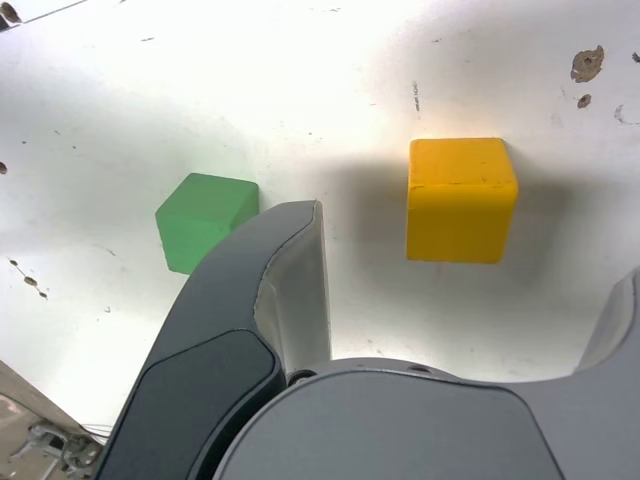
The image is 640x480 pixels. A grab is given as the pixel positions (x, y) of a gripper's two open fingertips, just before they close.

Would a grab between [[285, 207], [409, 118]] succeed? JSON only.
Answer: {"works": false, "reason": "slips"}

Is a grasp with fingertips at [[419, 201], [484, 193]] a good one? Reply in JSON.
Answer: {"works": false, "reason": "too_narrow"}

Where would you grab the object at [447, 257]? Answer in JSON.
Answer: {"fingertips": [[383, 187], [525, 187]]}

